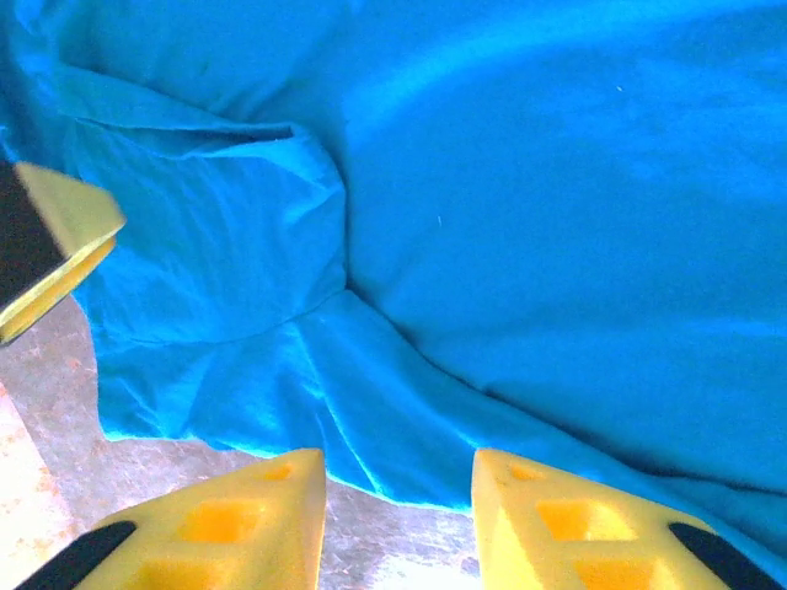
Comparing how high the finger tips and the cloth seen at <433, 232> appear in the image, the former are lower.
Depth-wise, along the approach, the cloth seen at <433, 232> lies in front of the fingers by 4.3 inches.
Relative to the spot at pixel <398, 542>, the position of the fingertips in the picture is higher.
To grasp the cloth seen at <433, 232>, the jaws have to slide right.
